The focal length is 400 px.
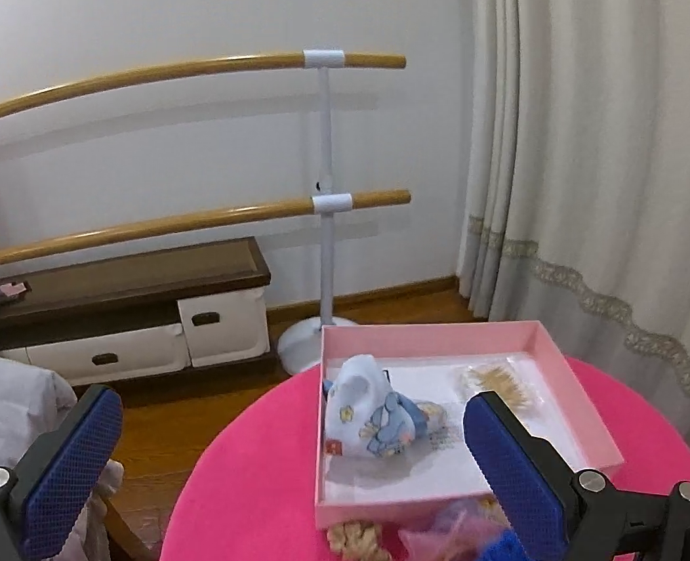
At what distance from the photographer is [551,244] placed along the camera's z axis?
1.350 m

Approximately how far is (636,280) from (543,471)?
4.220 ft

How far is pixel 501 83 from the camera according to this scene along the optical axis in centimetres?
132.5

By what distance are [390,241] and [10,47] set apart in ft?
5.966

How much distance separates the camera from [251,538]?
27.9cm

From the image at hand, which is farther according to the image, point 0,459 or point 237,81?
point 237,81

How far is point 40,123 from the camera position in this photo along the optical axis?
1.107 meters

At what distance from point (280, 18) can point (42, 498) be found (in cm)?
160.0

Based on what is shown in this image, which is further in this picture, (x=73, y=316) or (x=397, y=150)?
(x=397, y=150)

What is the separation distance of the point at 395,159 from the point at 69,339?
146.8 cm

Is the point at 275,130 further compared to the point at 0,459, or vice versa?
the point at 275,130

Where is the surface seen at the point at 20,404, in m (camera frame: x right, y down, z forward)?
(-0.449, 0.181, 0.436)

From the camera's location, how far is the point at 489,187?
1.582 m

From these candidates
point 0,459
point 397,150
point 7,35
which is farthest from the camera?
point 397,150

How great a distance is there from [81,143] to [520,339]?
1460 mm

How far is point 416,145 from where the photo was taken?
1.749 meters

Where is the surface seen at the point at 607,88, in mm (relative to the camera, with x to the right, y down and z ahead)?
(809, -557, 974)

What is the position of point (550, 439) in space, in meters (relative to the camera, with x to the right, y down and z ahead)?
(0.216, 0.162, 0.371)

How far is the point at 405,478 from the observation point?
335mm

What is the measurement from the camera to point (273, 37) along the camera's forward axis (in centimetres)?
132.5

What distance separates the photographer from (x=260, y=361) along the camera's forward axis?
163.2 cm

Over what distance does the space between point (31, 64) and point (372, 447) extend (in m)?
1.580

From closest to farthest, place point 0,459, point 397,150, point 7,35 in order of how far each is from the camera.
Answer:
point 0,459
point 7,35
point 397,150
